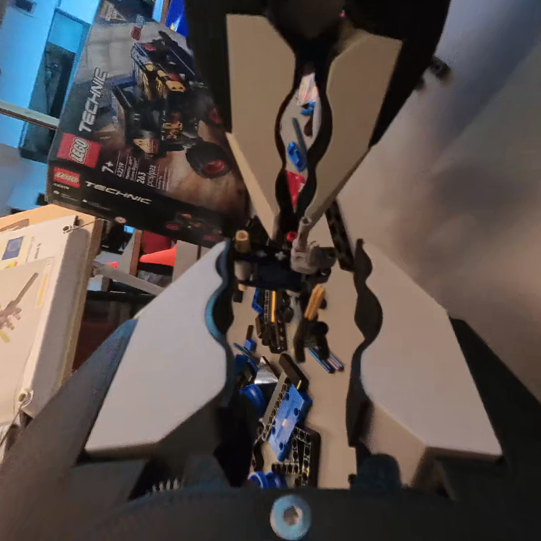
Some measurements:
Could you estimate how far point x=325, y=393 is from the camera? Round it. 9 inches
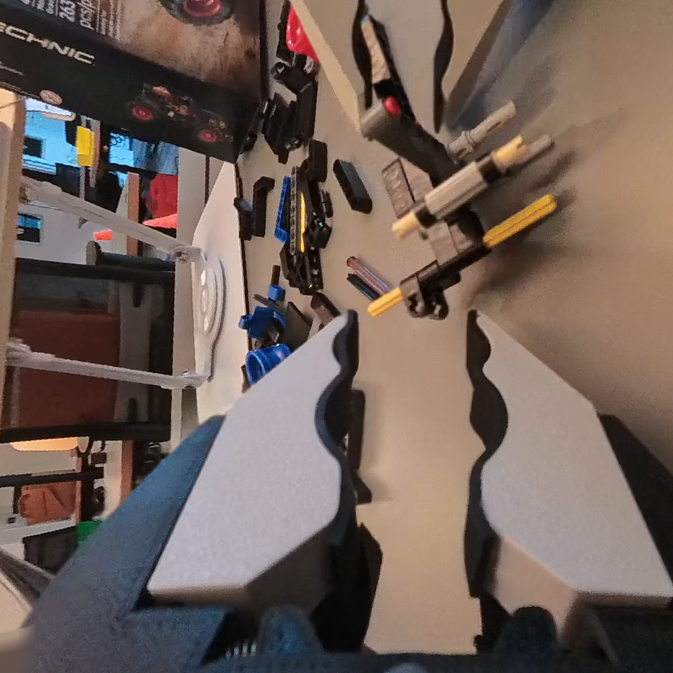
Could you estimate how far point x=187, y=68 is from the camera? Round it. 14 inches
